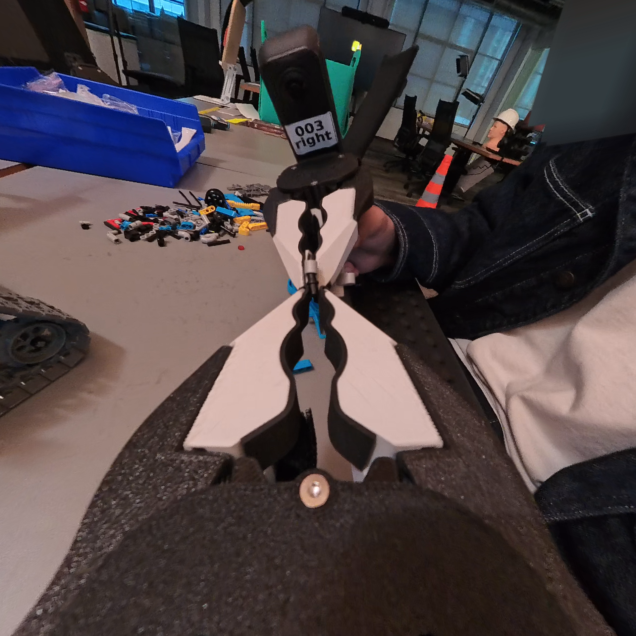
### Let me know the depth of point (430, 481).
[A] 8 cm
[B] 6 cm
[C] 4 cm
[B]

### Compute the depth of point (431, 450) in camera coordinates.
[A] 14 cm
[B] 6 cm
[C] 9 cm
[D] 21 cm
[B]

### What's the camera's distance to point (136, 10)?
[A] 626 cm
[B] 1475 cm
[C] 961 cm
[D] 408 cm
[D]

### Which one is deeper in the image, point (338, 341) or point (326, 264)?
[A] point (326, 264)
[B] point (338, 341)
[A]

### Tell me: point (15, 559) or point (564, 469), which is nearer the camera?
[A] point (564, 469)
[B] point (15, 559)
[B]

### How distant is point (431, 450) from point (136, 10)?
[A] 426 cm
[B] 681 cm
[B]

